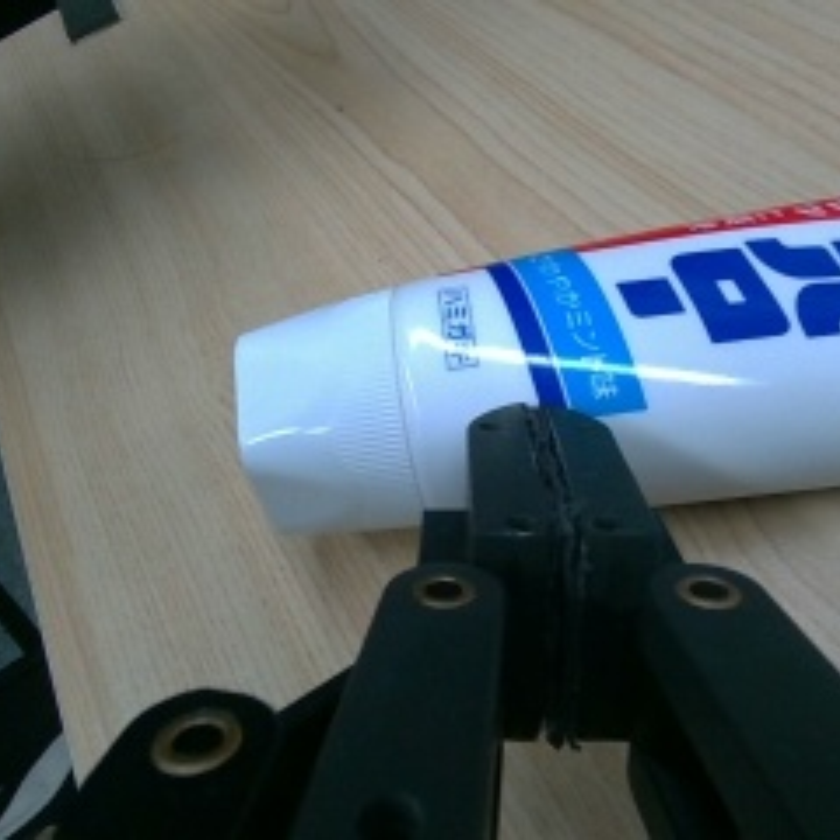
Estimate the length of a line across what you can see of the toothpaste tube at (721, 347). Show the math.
True span: about 4.3 cm
Edge pixels: (708, 221), (738, 496)
Span in the image = sqrt((738 - 708)^2 + (496 - 221)^2) = 277 px
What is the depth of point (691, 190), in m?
0.164
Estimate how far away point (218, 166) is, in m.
0.214
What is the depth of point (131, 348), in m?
0.182
